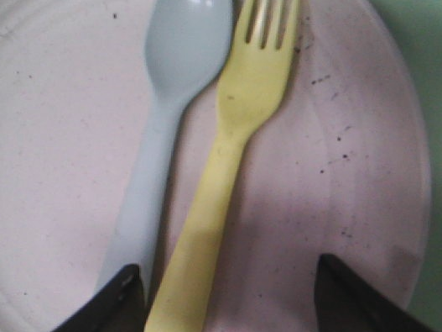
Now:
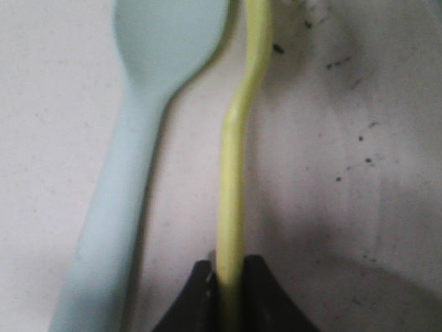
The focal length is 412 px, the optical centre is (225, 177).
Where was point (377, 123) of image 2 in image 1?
[351, 126]
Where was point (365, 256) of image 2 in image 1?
[343, 233]
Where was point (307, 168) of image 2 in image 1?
[297, 163]
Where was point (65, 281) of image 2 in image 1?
[103, 252]
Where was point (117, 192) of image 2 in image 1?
[147, 180]
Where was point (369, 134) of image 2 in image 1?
[345, 135]
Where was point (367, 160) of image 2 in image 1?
[344, 156]
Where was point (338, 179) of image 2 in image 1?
[321, 171]
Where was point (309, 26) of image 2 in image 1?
[297, 51]
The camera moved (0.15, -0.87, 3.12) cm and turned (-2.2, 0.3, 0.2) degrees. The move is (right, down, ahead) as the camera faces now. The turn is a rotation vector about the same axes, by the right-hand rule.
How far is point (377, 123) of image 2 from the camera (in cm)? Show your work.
Match in image 1: (351, 126)
Lens distortion: small
Without the rotation = (351, 126) rotated by (2.2, -0.3, -0.2) degrees = (349, 110)
Shift in x = 349 - 377 = -28 px
Pixels from centre = 349 - 225 = 124 px
Depth = (focal length · move right - pixels from centre · move ahead) / shift = (412 · 0.15 - 124 · 3.12) / (-28) = (61.8 - 386.88) / (-28) = -325.08 / (-28) = 11.6 cm
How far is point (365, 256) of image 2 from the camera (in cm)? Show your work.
Match in image 1: (343, 233)
Lens distortion: small
Without the rotation = (343, 233) rotated by (2.2, -0.3, -0.2) degrees = (340, 216)
Shift in y = 216 - 256 = -40 px
Pixels from centre = 216 - 177 = 39 px
Depth = (focal length · move down - pixels from centre · move ahead) / shift = (412 · (-0.87) - 39 · 3.12) / (-40) = (-358.44 - 121.68) / (-40) = -480.12 / (-40) = 12.0 cm
